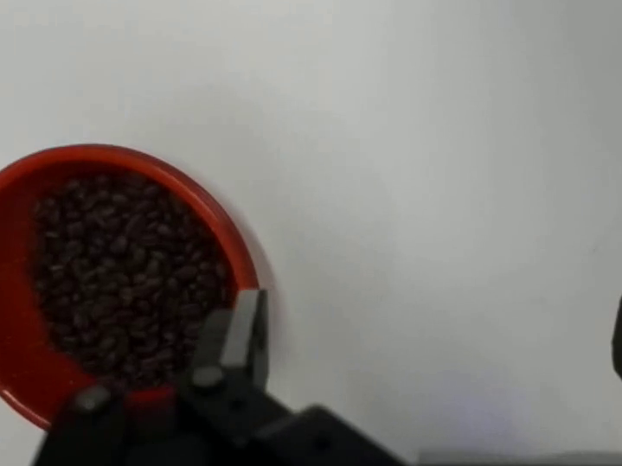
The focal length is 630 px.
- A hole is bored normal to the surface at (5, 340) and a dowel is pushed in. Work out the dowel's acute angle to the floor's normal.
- 74 deg
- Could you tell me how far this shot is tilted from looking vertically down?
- 18 deg
